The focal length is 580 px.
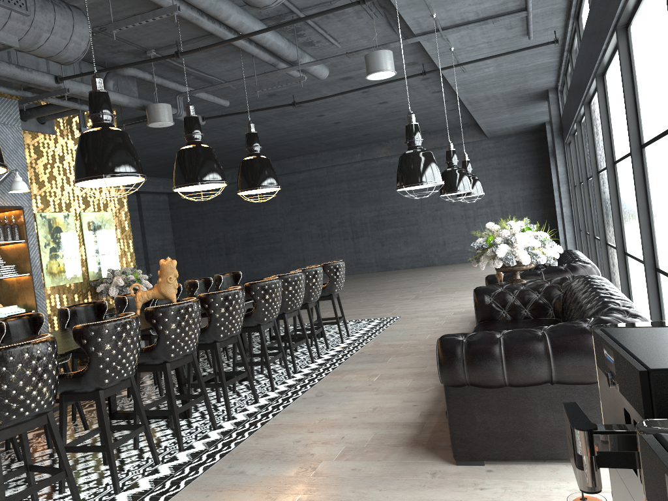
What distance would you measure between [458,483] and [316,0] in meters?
5.90

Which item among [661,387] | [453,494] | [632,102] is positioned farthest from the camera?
[632,102]

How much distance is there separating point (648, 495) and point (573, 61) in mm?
9031

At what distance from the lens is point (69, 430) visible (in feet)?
17.2

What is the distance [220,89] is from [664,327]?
10.3m

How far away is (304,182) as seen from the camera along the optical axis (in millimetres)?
20417

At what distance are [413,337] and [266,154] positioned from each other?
12490 mm

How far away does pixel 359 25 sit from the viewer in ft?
26.8

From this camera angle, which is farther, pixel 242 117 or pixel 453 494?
pixel 242 117

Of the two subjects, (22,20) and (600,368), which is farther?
(22,20)

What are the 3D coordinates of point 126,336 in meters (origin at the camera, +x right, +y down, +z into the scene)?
(-1.35, 0.60, 3.76)

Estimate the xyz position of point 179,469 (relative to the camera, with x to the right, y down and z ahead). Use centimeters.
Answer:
(-105, 153, 393)

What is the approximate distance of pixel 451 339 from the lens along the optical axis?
10.9 feet

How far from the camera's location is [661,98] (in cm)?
335

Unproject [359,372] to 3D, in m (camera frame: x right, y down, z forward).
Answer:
(0.26, 1.33, 6.02)

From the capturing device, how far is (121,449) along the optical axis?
4501mm

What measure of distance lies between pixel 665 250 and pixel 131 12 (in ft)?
20.0

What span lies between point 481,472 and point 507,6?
5.43m

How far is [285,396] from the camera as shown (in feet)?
17.8

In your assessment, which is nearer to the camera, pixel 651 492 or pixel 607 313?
pixel 651 492

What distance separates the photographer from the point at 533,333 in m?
3.23

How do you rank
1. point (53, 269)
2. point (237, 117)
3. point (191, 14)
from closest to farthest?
point (191, 14) → point (53, 269) → point (237, 117)

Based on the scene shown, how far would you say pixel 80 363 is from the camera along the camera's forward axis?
860 centimetres
